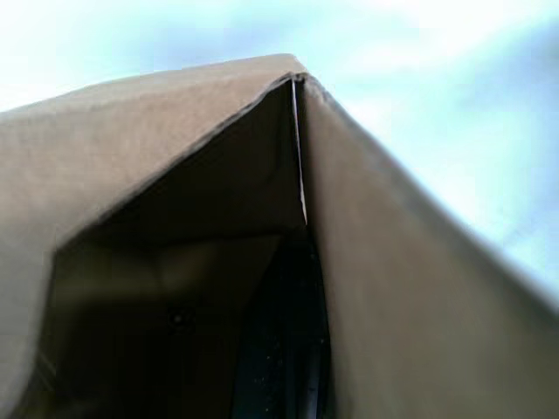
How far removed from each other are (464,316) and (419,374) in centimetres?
1.2

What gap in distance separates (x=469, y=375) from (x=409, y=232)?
1.9cm

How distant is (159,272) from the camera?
100mm

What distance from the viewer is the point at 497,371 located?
3.4 cm

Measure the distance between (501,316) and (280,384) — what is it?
0.035m

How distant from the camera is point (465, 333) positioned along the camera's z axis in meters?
0.039

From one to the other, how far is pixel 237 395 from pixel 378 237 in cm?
3.5

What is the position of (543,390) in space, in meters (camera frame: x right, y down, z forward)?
(0.025, 0.017, 0.032)

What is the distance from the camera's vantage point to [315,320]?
0.063m

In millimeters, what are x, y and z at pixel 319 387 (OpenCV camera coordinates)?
(7, 31, 59)

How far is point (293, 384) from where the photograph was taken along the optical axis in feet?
0.189

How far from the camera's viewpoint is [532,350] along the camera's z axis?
3.7 cm

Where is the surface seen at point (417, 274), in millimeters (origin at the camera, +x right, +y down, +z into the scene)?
(18, 9, 45)

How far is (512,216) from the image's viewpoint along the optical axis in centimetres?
17.5

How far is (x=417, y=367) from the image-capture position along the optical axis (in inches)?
1.83

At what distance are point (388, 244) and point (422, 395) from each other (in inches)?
0.83

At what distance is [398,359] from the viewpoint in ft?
0.166
